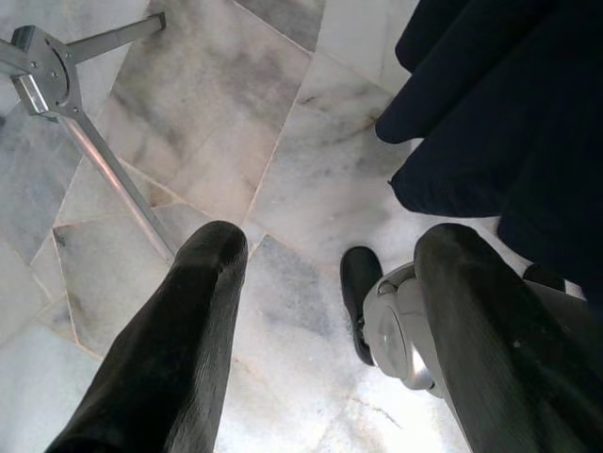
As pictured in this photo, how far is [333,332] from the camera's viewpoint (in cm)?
61.7

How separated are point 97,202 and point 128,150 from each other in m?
0.103

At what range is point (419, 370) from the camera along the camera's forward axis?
0.824ft

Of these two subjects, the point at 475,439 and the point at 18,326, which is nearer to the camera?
the point at 475,439

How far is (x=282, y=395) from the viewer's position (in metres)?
0.617

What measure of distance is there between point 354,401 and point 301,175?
1.241 feet

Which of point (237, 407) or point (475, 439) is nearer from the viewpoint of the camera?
point (475, 439)

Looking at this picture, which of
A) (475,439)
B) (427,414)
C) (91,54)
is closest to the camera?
(475,439)

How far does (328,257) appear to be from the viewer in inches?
24.52

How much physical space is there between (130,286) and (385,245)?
1.416 ft

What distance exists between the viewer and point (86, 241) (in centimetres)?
63.9

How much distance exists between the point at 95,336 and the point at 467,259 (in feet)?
2.278

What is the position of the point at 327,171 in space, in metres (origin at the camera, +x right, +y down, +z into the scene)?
(0.043, -0.097, 0.629)

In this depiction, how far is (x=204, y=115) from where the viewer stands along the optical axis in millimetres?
638

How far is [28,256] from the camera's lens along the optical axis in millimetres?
642

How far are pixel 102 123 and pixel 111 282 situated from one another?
0.273 m

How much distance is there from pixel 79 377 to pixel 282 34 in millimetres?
672

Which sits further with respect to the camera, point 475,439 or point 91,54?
point 91,54

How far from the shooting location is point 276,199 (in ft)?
2.067

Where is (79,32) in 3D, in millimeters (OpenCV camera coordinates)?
(-384, -341, 648)

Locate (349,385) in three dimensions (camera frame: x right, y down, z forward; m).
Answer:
(0.077, 0.252, 0.612)

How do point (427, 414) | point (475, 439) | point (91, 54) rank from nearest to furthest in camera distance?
point (475, 439) < point (91, 54) < point (427, 414)

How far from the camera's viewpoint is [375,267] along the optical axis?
600 millimetres
